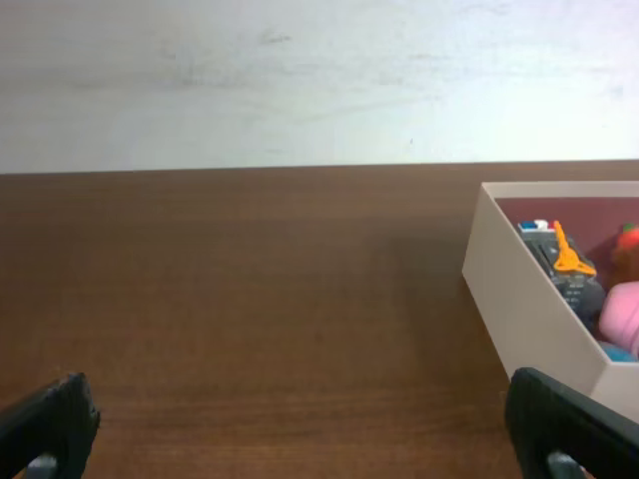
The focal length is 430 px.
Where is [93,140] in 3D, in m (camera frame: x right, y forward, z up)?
(-0.318, 0.596, 0.140)

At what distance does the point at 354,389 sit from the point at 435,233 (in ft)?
0.74

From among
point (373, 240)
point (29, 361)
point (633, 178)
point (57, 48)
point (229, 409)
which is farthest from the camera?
point (633, 178)

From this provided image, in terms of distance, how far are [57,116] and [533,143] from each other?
0.66 m

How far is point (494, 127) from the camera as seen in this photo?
1.981ft

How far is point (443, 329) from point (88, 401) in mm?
296

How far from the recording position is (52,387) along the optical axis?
0.08 m

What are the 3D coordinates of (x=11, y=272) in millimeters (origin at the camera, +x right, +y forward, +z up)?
(-303, 411, -32)

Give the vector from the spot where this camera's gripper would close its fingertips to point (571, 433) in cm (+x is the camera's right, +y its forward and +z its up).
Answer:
(4.7, -2.0, 0.1)

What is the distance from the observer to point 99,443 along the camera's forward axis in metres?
0.26

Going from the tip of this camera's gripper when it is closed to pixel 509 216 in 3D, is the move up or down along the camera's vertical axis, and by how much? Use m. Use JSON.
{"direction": "up", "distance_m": 0.054}

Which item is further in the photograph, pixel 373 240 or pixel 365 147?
pixel 365 147

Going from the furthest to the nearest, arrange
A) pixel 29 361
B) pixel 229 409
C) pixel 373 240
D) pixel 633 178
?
pixel 633 178 > pixel 373 240 > pixel 29 361 > pixel 229 409

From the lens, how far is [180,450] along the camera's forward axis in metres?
0.26

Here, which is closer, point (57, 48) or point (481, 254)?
point (481, 254)

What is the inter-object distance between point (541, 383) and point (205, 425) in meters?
0.24

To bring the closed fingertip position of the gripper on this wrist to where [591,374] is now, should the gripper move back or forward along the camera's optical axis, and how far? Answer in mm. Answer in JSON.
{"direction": "forward", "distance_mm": 122}

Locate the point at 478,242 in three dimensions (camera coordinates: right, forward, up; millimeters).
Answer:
(134, 369, -3)

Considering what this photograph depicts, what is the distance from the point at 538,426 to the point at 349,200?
45.8cm

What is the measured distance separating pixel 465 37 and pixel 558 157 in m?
0.23

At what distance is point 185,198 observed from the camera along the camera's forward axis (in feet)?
1.78

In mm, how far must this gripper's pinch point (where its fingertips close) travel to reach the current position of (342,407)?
206

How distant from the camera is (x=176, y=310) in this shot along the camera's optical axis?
365mm

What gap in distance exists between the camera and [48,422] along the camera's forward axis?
7.7 centimetres

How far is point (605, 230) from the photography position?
38.0cm

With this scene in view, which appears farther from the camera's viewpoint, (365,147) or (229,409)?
(365,147)

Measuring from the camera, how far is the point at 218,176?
59.6 cm
